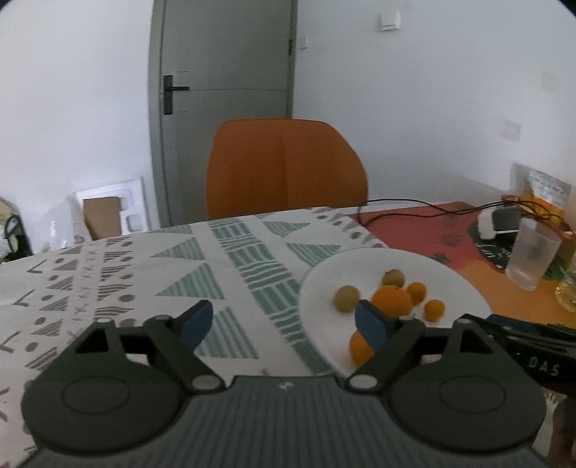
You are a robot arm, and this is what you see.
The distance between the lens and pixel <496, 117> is 51.8 centimeters.
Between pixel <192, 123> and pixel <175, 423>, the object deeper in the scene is pixel <192, 123>.
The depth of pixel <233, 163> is 63.4 centimeters.
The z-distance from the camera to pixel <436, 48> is 61.1 centimeters.
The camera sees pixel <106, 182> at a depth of 130.0 centimeters.
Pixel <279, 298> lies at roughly 28.7 centimeters from the camera.
